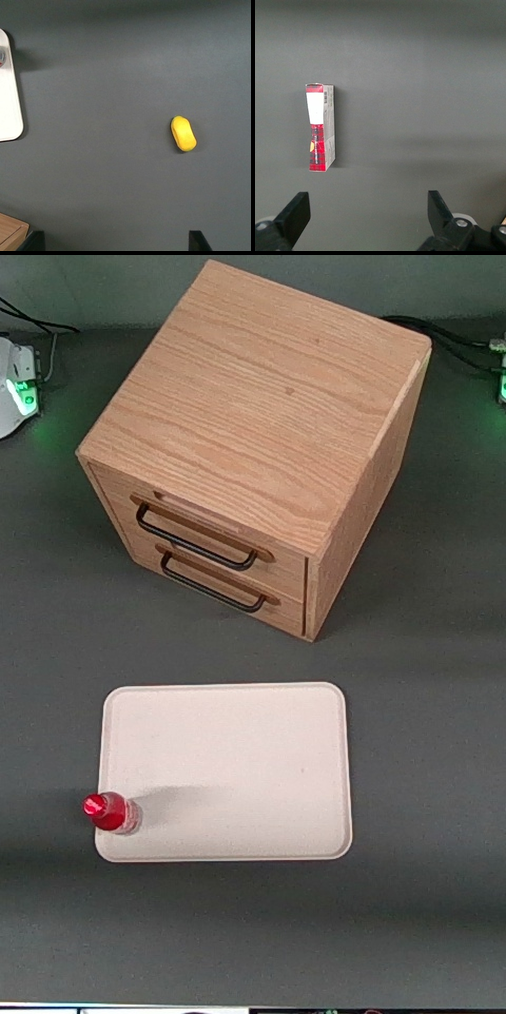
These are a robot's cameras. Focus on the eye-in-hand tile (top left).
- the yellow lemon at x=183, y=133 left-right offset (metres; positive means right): 0.129
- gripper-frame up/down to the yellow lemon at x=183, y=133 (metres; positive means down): -0.044
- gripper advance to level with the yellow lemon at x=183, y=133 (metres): 0.400
